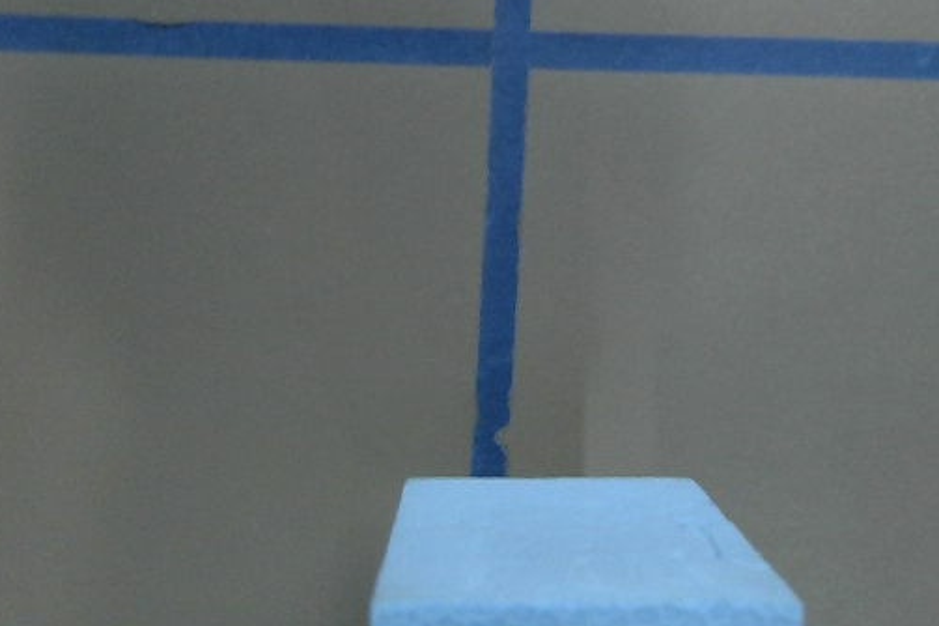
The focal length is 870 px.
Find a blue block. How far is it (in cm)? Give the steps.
Pixel: (518, 583)
Opposite edges: (378, 583), (784, 583)
Apparent span = 784 - 378 = 406 px
True span ≈ 6.3 cm
Distance = focal length · true span / apparent span = 870 · 6.3 / 406 = 13.5 cm
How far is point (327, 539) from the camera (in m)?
0.233
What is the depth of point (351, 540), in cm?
23.3
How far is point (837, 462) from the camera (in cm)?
22.8
